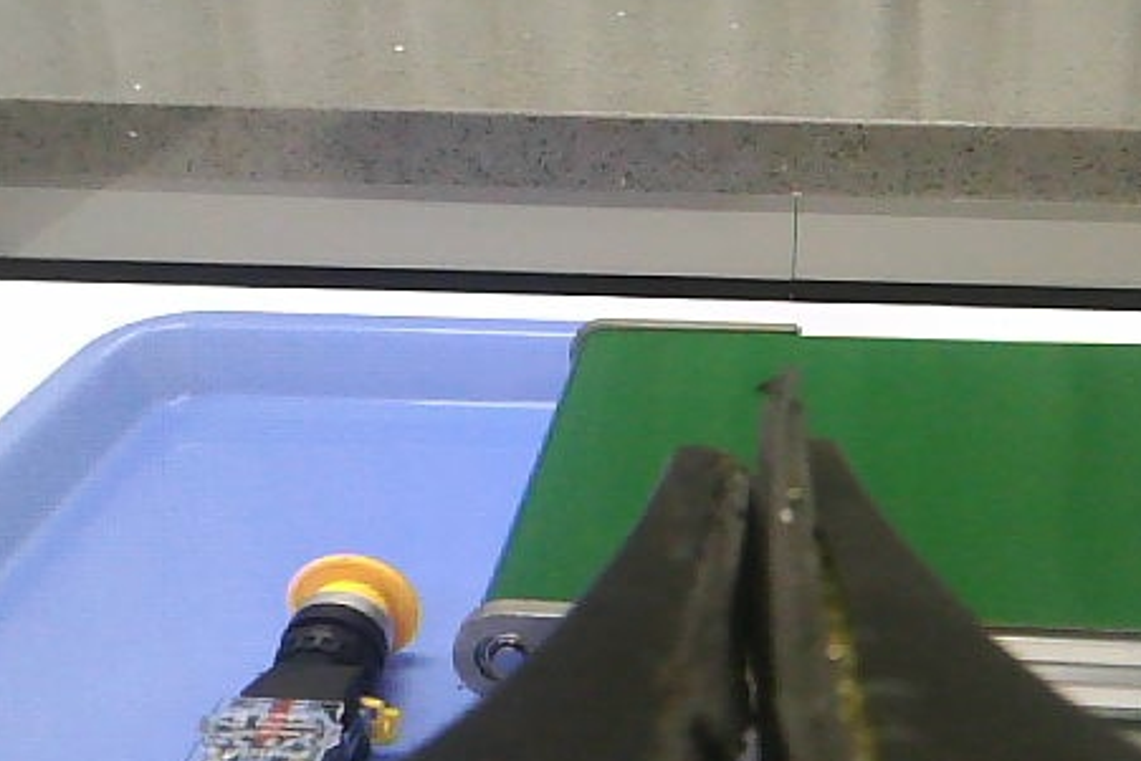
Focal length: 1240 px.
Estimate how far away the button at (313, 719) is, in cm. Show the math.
Physical size ≈ 3.7 cm
Opposite edges: (253, 682), (369, 755)
Size in the image = √((369 - 253)² + (755 - 682)²) = 137 px
Distance from the camera = focal length × physical size / size in the image = 1240 × 3.7 / 137 = 33.5 cm
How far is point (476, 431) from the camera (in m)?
0.49
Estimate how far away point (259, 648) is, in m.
0.38
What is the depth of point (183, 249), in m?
0.61
